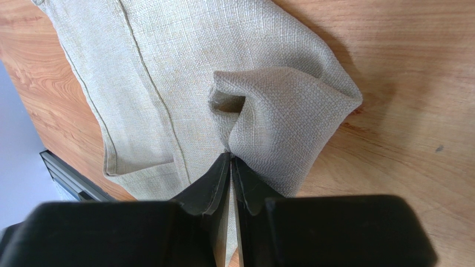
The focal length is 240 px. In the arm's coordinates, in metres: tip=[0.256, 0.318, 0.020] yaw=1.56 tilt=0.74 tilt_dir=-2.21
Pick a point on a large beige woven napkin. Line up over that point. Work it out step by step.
Large beige woven napkin: pixel (147, 48)
Where the gripper would land: (239, 155)
Error right in the picture ≈ -0.075 m
Error up in the picture ≈ 0.061 m
Picture right, in the arm's axes = (cos(yaw), sin(yaw)) = (cos(1.56), sin(1.56)) = (0.011, 1.000)
Picture up, in the arm's axes = (-sin(yaw), cos(yaw)) = (-1.000, 0.011)
Move = error right × picture right + error up × picture up = -0.075 × (0.011, 1.000) + 0.061 × (-1.000, 0.011) = (-0.062, -0.074) m
Goal = tip + move = (0.256, 0.318) + (-0.062, -0.074) = (0.194, 0.244) m
Length of the move = √((-0.062)² + (-0.074)²) = 0.097 m
Already lined up (within 0.02 m)? 0.097 ≥ 0.02, so no
